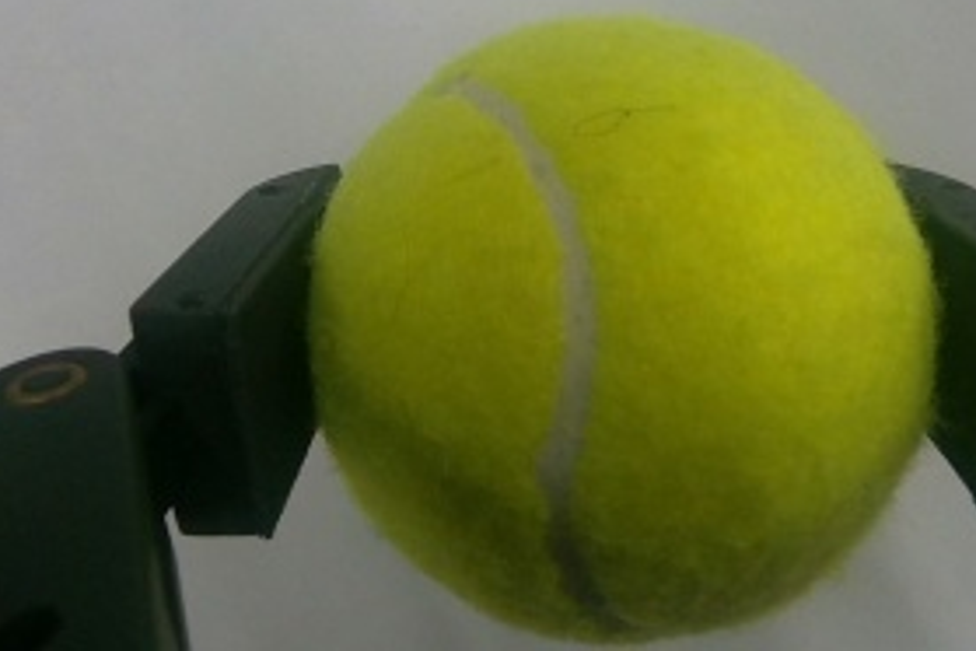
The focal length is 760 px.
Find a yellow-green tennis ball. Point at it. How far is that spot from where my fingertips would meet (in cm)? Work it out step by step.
Where the fingertips would meet: at (608, 274), depth ≈ 11.2 cm
Yellow-green tennis ball: at (624, 313), depth ≈ 6.3 cm
Ahead = object depth − fingertip depth = 6.3 − 11.2 = -4.9 cm
Right of the fingertips ≈ -0.3 cm
Down from the fingertips ≈ 0.0 cm
Distance = √(ahead² + right² + down²) = √((-4.9)² + (-0.3)² + 0.0²) = 4.9 cm
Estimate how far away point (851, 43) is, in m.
0.151
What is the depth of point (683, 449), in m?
0.063
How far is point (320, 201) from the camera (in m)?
0.094
